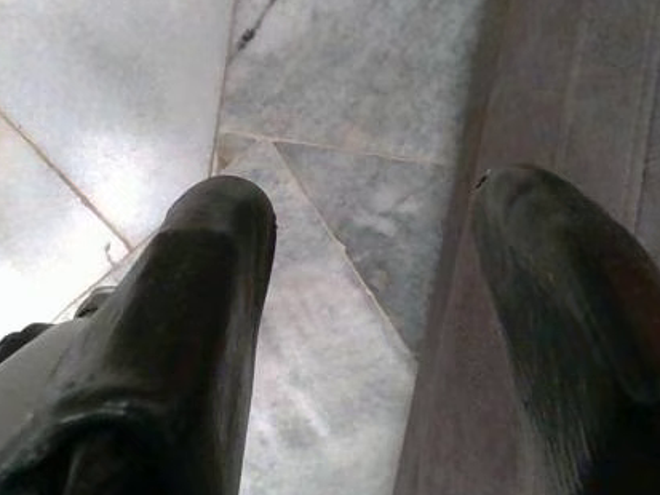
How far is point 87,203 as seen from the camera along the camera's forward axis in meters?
0.607

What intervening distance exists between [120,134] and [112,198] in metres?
0.060

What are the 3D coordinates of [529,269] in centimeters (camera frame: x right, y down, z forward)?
(2.4, 0.3, 7.7)

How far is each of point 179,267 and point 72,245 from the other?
58.4cm

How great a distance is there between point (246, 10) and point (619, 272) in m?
0.596

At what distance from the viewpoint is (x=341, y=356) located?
656 millimetres

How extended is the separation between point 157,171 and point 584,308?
1.912 ft

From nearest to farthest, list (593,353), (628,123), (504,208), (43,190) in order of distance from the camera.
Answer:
(593,353), (504,208), (628,123), (43,190)

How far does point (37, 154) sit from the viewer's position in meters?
0.595

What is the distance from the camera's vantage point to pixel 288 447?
0.662 m

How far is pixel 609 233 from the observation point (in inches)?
2.85

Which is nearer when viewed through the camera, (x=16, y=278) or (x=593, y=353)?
(x=593, y=353)

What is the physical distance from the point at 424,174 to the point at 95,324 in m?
0.597

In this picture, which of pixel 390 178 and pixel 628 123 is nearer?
pixel 628 123

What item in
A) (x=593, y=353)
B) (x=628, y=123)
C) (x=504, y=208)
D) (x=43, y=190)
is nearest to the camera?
(x=593, y=353)

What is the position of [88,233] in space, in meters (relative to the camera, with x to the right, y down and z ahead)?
(-0.223, -0.013, 0.609)

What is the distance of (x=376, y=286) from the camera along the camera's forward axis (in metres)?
0.652

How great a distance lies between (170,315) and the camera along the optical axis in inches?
2.46

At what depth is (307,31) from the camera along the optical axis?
2.024 feet

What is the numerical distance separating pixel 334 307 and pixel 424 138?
0.191 metres

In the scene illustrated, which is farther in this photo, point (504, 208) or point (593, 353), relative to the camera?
point (504, 208)

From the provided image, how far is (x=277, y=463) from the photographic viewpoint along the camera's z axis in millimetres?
662

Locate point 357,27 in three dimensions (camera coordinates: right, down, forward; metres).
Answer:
(0.027, -0.213, 0.623)
